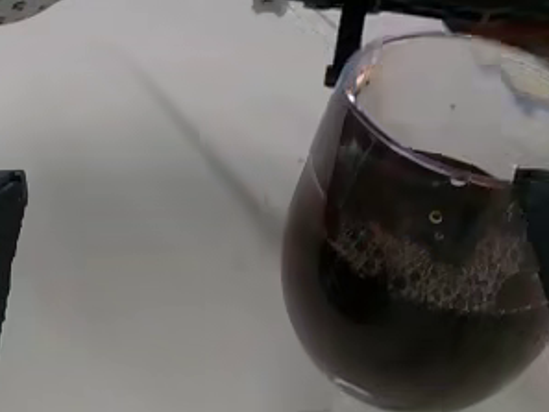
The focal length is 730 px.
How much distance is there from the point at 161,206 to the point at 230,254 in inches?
1.84

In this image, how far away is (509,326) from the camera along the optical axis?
0.166 meters

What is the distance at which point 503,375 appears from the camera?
0.180m

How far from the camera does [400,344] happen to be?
169 millimetres

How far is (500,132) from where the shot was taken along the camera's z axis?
18.1 cm

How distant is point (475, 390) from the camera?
0.181 meters

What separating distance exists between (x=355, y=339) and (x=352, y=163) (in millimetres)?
42

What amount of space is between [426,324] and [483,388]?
0.096 ft

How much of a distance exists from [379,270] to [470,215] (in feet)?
0.080

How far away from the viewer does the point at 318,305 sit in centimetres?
18.0

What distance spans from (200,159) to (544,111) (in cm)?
25.0

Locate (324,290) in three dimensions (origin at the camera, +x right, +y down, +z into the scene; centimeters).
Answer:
(1.2, 1.9, 17.6)

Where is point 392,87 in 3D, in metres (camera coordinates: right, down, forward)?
(0.029, -0.029, 0.179)

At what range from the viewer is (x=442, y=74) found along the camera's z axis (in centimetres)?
18.0

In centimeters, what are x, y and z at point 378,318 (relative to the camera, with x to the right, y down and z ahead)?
(2.3, 2.4, 16.8)

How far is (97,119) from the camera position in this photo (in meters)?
0.418

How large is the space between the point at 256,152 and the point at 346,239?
0.253 meters

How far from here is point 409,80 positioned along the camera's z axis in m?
0.179
